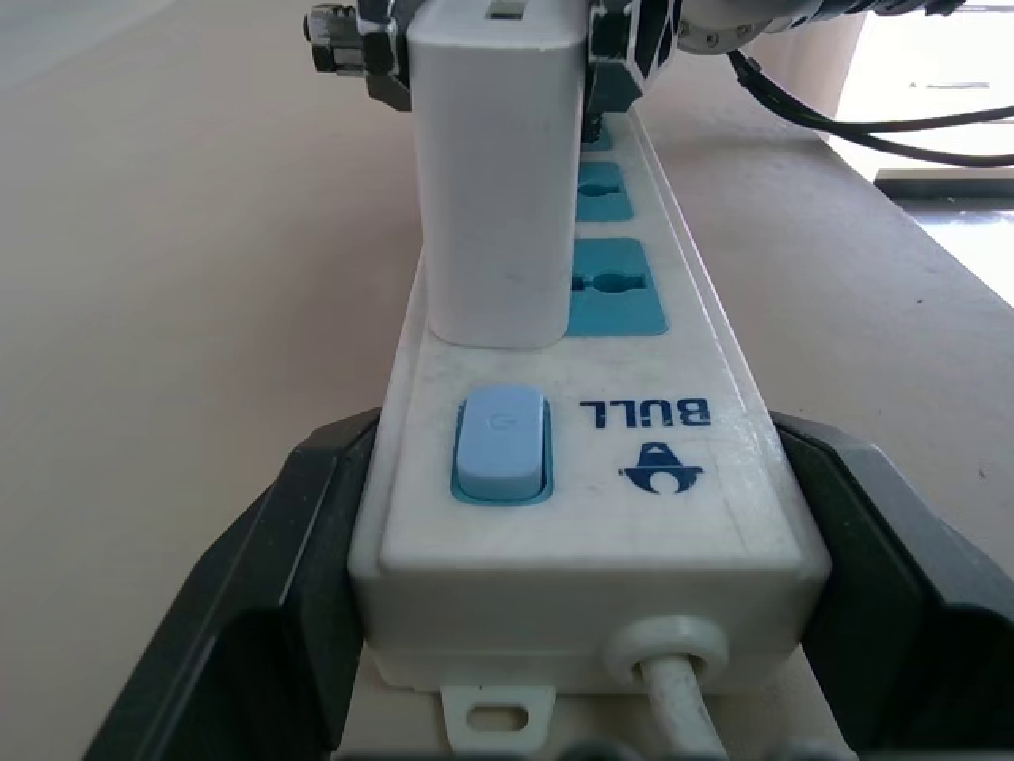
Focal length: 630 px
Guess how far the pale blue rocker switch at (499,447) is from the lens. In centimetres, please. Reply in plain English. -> The distance from the camera to the pale blue rocker switch at (499,447) is 8.2 cm.
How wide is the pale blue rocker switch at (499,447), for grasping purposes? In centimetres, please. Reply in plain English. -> Side to side, the width of the pale blue rocker switch at (499,447) is about 1.2 cm.
